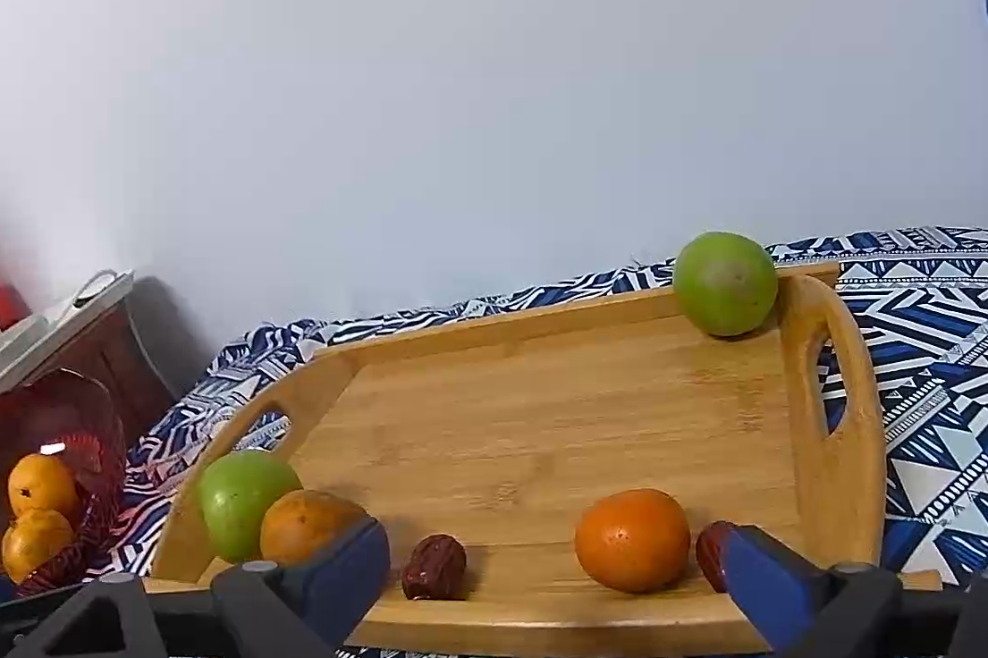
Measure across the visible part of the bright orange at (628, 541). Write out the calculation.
Physical size ≈ 4.1 cm
Endpoints: (573, 541), (691, 541)
Size in pixels = 691 − 573 = 118 px
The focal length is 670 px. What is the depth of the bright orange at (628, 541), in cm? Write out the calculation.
Distance = focal length × physical size / size in pixels = 670 × 4.1 / 118 = 23.3 cm
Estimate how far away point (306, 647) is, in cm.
7.0
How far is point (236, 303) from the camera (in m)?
0.71
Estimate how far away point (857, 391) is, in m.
0.24
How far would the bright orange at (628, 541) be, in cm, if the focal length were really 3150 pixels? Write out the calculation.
Distance = focal length × physical size / size in pixels = 3150 × 4.1 / 118 = 109.4 cm
